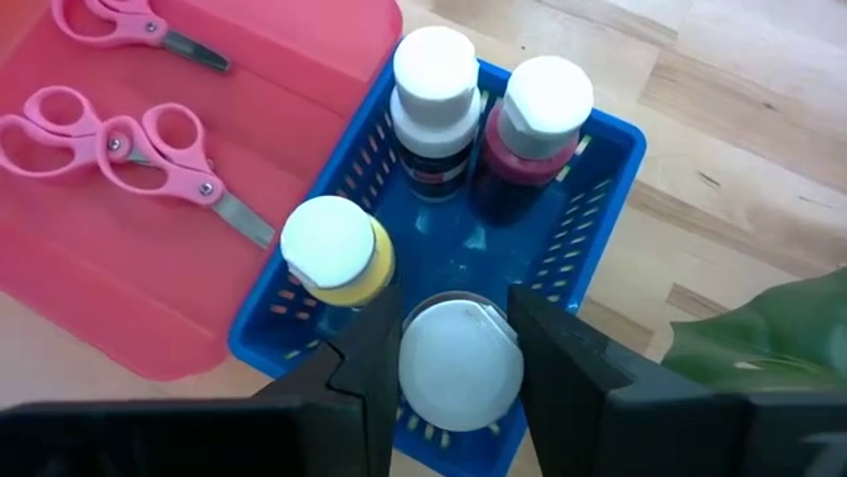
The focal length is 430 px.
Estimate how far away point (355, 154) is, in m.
0.182
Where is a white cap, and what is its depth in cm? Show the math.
Location: (327, 243)
Edges: (294, 274), (360, 208)
Span in the image = √((360 - 294)² + (274 - 208)²) = 93 px
Physical span ≈ 2.7 cm
Depth = focal length · physical span / span in the image = 430 · 2.7 / 93 = 12.5 cm
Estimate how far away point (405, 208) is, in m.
0.231
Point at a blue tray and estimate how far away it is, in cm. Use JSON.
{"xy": [457, 256], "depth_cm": 22.4}
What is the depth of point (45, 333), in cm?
22.8
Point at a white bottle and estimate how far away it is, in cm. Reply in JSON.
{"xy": [437, 104], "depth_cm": 13.3}
